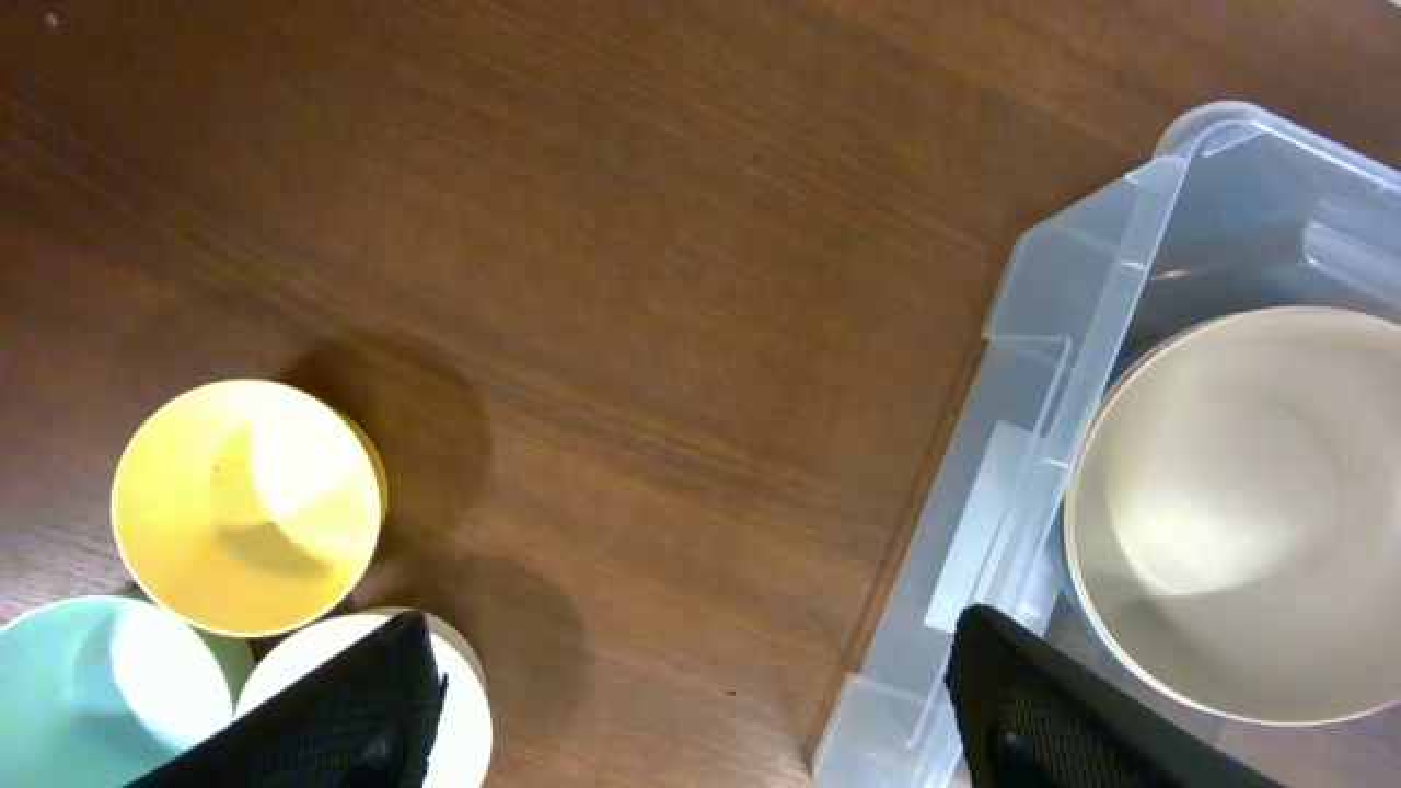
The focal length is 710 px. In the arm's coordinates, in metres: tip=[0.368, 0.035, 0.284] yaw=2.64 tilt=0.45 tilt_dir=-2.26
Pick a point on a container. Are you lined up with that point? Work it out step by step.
Container: at (1248, 222)
Going straight down, the gripper lands at: (651, 449)
Error right in the picture ≈ 0.300 m
Error up in the picture ≈ 0.120 m
Picture right, in the arm's axes = (cos(yaw), sin(yaw)) = (cos(2.64), sin(2.64)) = (-0.877, 0.481)
Picture up, in the arm's axes = (-sin(yaw), cos(yaw)) = (-0.481, -0.877)
Move = error right × picture right + error up × picture up = 0.300 × (-0.877, 0.481) + 0.120 × (-0.481, -0.877) = (-0.321, 0.039) m
New position = tip + move = (0.368, 0.035) + (-0.321, 0.039) = (0.047, 0.074) m
Length of the move = √((-0.321)² + 0.039²) = 0.323 m
Lined up (within 0.02 m)? 0.323 ≥ 0.02, so no
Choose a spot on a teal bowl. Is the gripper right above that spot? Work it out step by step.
Teal bowl: at (119, 681)
Going straight down, the gripper lands at: (651, 449)
Error right in the picture ≈ -0.278 m
Error up in the picture ≈ -0.123 m
Picture right, in the arm's axes = (cos(yaw), sin(yaw)) = (cos(2.64), sin(2.64)) = (-0.877, 0.481)
Picture up, in the arm's axes = (-sin(yaw), cos(yaw)) = (-0.481, -0.877)
Move = error right × picture right + error up × picture up = -0.278 × (-0.877, 0.481) + (-0.123) × (-0.481, -0.877) = (0.303, -0.026) m
New position = tip + move = (0.368, 0.035) + (0.303, -0.026) = (0.671, 0.009) m
Length of the move = √(0.303² + (-0.026)²) = 0.304 m
Lined up (within 0.02 m)? 0.304 ≥ 0.02, so no
